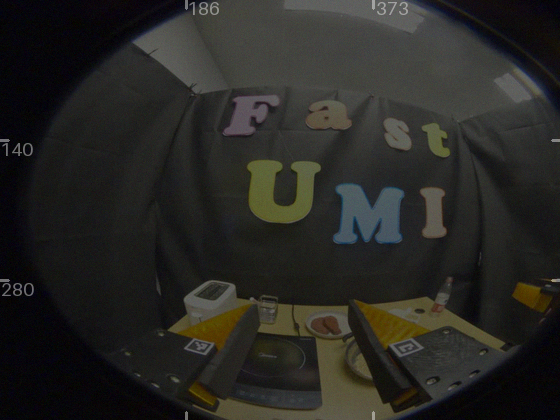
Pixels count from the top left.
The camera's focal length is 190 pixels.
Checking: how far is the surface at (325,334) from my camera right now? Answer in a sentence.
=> I'd say 0.549 meters.
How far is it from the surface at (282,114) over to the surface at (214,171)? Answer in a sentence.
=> My estimate is 0.532 meters.
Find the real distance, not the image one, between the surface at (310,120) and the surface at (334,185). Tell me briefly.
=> Estimated: 0.454 meters.
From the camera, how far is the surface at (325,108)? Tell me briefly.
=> 0.953 meters from the camera.
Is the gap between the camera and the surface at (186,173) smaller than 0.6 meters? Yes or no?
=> no
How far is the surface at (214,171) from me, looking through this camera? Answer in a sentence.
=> The depth is 0.968 meters.
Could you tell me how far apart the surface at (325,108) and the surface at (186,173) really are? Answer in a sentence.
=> I'd say 0.927 meters.
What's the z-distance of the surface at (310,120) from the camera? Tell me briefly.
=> Approximately 0.940 meters.
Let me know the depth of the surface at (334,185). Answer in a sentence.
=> That's 0.897 meters.
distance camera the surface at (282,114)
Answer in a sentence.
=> The camera is 0.955 meters from the surface at (282,114).
